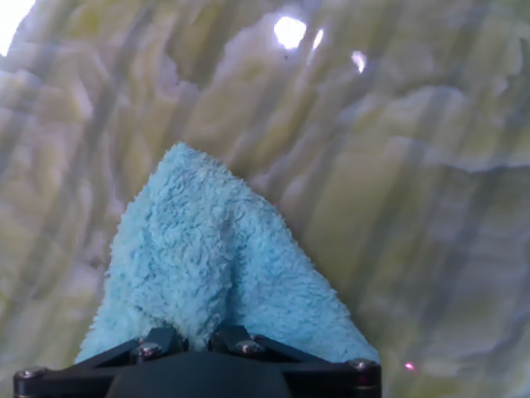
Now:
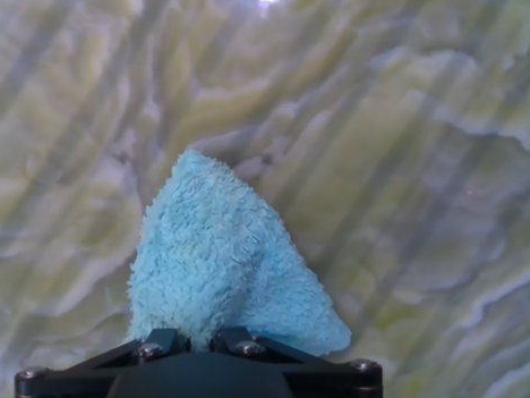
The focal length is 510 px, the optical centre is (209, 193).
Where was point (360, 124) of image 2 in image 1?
[346, 185]
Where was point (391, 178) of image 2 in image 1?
[392, 238]
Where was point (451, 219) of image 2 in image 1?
[467, 269]
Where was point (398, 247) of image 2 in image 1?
[415, 312]
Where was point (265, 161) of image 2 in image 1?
hidden
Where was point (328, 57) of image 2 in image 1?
[296, 119]
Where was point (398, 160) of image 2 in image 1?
[395, 216]
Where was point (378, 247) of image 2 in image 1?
[394, 317]
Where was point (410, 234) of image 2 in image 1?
[426, 294]
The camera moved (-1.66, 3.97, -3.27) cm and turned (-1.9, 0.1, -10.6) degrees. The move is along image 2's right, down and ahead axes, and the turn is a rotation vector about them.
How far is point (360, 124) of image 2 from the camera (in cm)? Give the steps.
Match in image 1: (346, 185)
Lens distortion: small
Without the rotation = (346, 185) rotated by (1.9, -0.1, 10.6) degrees = (346, 193)
Disparity in y = 193 − 124 = 69 px
Pixels from centre = 193 − 193 = 0 px
Depth = (focal length × move down − pixels from centre × move ahead) / disparity = (510 × 3.97 − 0 × (-3.27)) / 69 = (2024.7 − 0) / 69 = 2024.7 / 69 = 29.3 cm
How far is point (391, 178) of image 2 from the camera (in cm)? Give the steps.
Match in image 1: (392, 238)
Lens distortion: small
Without the rotation = (392, 238) rotated by (1.9, -0.1, 10.6) degrees = (381, 254)
Disparity in y = 254 − 178 = 76 px
Pixels from centre = 254 − 193 = 61 px
Depth = (focal length × move down − pixels from centre × move ahead) / disparity = (510 × 3.97 − 61 × (-3.27)) / 76 = (2024.7 − (-199.47)) / 76 = 2224.17 / 76 = 29.3 cm
